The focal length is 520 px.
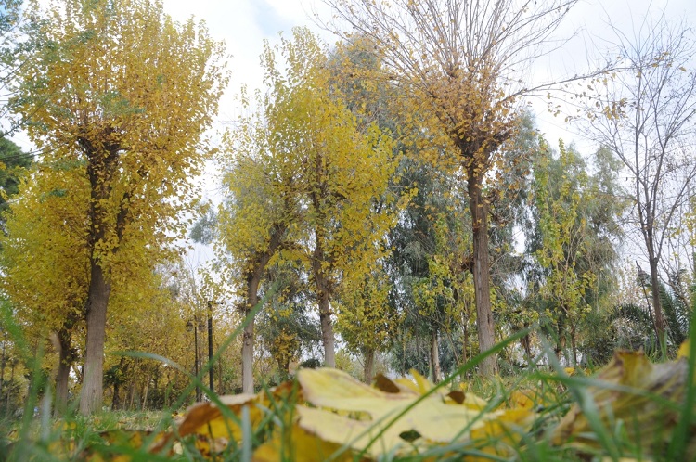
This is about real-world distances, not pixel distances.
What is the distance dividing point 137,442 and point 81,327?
1906 cm

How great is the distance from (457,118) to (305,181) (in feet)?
17.8

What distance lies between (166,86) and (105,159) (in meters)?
2.18

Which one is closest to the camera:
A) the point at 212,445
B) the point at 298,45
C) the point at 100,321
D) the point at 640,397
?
the point at 640,397

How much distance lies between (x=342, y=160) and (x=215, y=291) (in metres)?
6.53

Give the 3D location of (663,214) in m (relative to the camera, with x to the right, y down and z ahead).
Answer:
(6.39, -0.33, 10.61)

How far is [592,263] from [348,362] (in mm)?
15101

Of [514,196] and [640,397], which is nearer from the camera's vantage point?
[640,397]

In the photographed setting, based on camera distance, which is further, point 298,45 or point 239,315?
point 239,315

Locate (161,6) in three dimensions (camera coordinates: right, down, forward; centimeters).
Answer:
(-475, -572, 1333)

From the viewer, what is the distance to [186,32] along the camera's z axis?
13.4 m

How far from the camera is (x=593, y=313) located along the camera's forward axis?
18.4 m

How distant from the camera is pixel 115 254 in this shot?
444 inches

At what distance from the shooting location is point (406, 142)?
1024cm

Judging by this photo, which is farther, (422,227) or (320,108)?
(422,227)

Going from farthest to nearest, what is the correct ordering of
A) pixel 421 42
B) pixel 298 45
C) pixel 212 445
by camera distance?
pixel 298 45 → pixel 421 42 → pixel 212 445

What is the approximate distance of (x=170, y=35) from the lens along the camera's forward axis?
43.0 ft

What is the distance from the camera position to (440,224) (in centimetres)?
1265

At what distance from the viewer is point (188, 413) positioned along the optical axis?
0.55 metres

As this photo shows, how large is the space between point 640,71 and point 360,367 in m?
27.2

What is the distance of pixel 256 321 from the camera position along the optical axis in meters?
21.6

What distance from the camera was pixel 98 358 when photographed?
11133 mm

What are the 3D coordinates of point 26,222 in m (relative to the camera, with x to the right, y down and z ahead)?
(-9.76, -0.27, 15.91)
